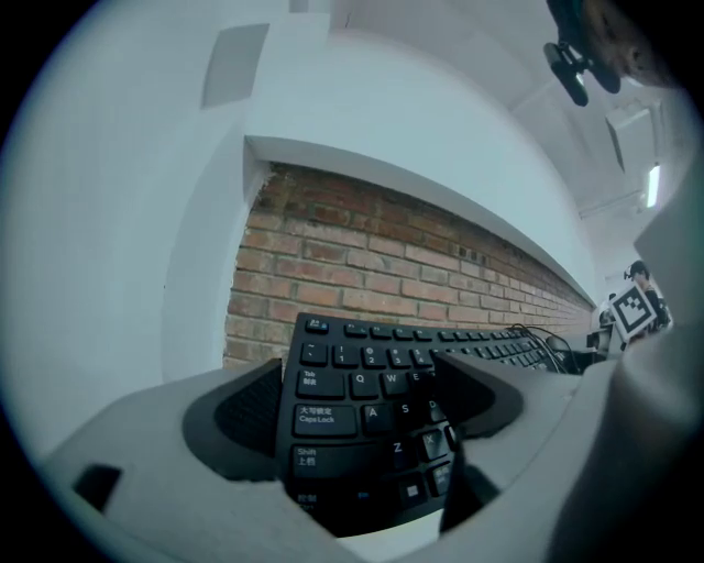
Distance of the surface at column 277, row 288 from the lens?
41.0 cm
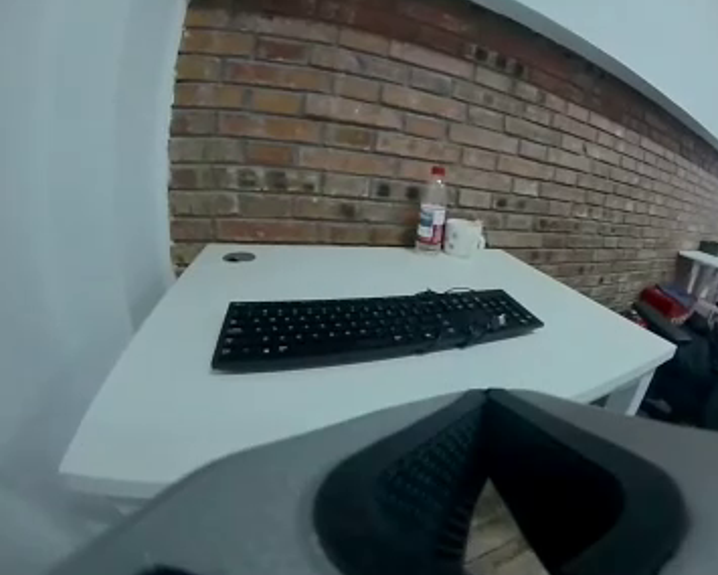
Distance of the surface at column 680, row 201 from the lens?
98.8 cm
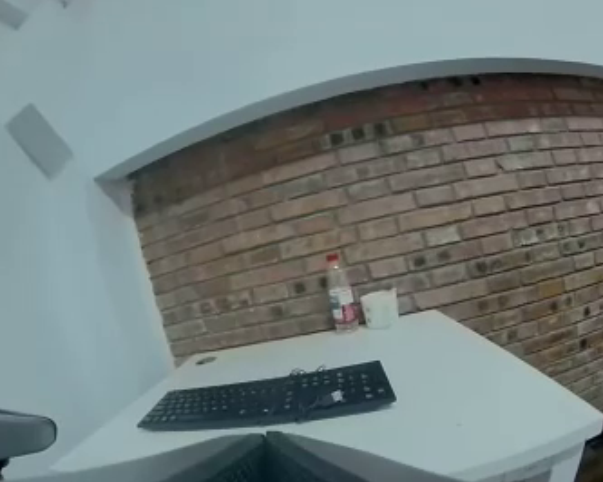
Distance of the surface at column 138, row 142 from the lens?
73.9 cm
